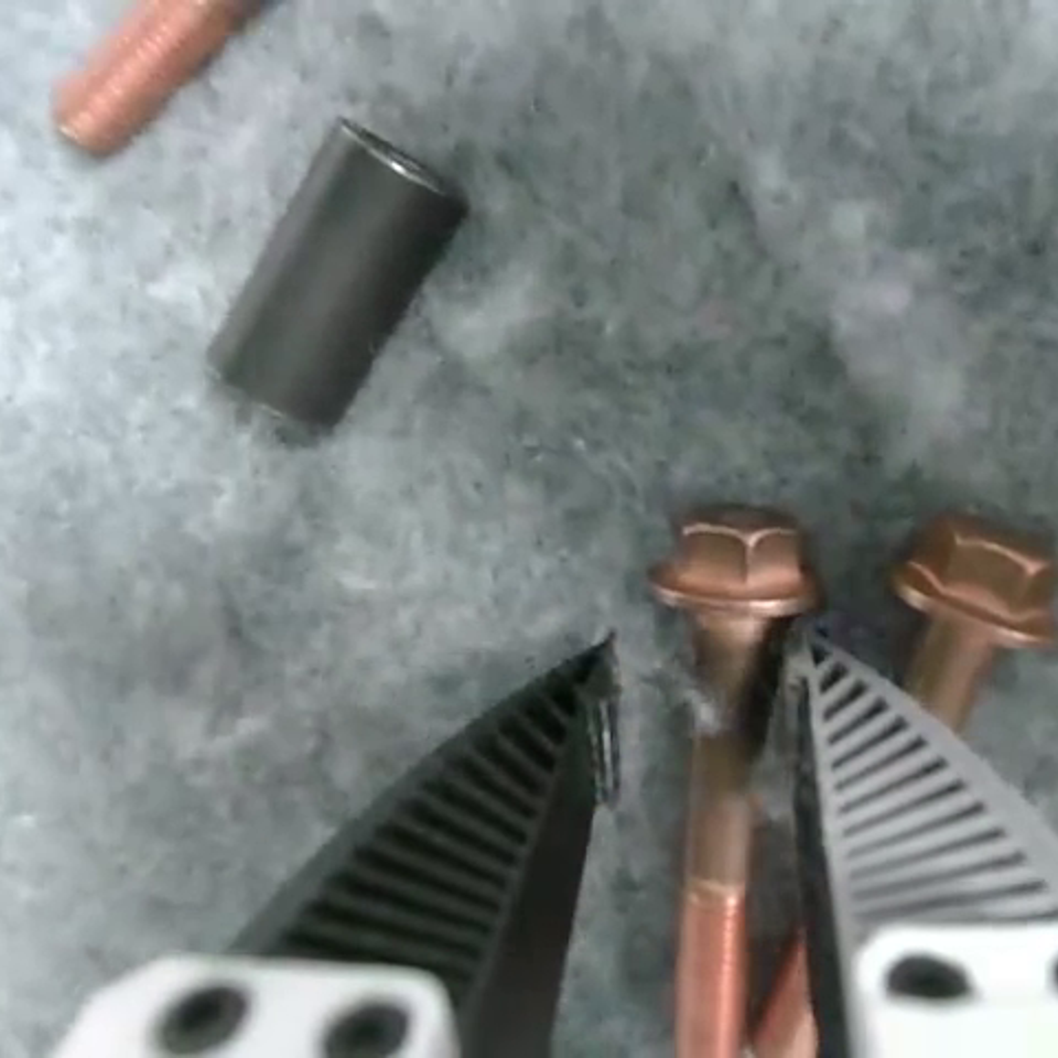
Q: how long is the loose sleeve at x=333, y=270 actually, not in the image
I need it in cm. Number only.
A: 3.4
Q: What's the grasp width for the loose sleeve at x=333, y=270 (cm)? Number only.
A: 1.8
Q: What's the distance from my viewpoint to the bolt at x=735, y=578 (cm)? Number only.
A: 11.2
